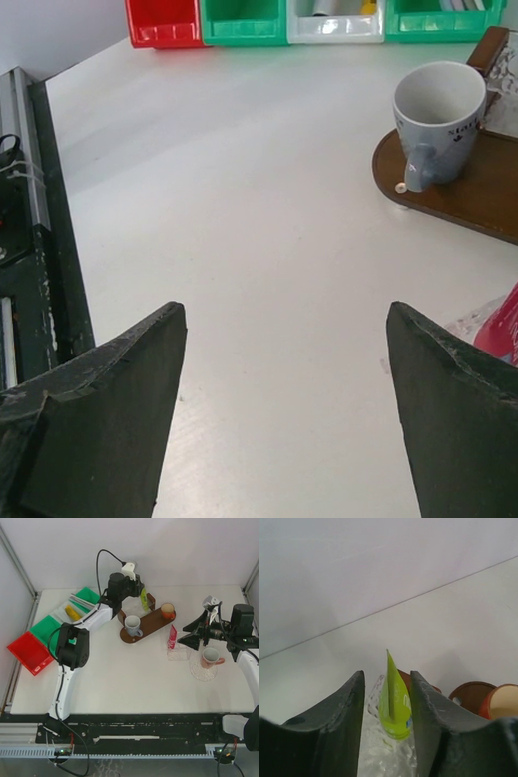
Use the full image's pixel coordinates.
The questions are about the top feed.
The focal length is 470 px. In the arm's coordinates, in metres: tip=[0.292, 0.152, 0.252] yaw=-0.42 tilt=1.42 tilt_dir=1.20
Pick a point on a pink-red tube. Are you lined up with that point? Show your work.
Pink-red tube: at (508, 318)
Spot straight below the gripper: (379, 435)
Error right in the image ~ 0.087 m
Error up in the image ~ 0.033 m
Image right, in the arm's axes = (cos(yaw), sin(yaw)) = (cos(-0.42), sin(-0.42)) = (0.913, -0.408)
Image up, in the arm's axes = (-sin(yaw), cos(yaw)) = (0.408, 0.913)
Move = error right * image right + error up * image up = 0.087 * (0.913, -0.408) + 0.033 * (0.408, 0.913) = (0.093, -0.005) m
Goal = tip + move = (0.292, 0.152) + (0.093, -0.005) = (0.385, 0.147) m
Distance to move = sqrt(0.093**2 + (-0.005)**2) = 0.093 m
Lined up (within 0.02 m)? 0.093 >= 0.02, so no
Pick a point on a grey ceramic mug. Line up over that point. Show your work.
Grey ceramic mug: at (438, 108)
Spot straight below the gripper: (379, 435)
Error right in the image ~ 0.082 m
Error up in the image ~ 0.239 m
Image right, in the arm's axes = (cos(yaw), sin(yaw)) = (cos(-0.42), sin(-0.42)) = (0.913, -0.408)
Image up, in the arm's axes = (-sin(yaw), cos(yaw)) = (0.408, 0.913)
Move = error right * image right + error up * image up = 0.082 * (0.913, -0.408) + 0.239 * (0.408, 0.913) = (0.172, 0.185) m
Goal = tip + move = (0.292, 0.152) + (0.172, 0.185) = (0.464, 0.337) m
Distance to move = sqrt(0.172**2 + 0.185**2) = 0.253 m
Lined up before the move (within 0.02 m)? 0.253 >= 0.02, so no
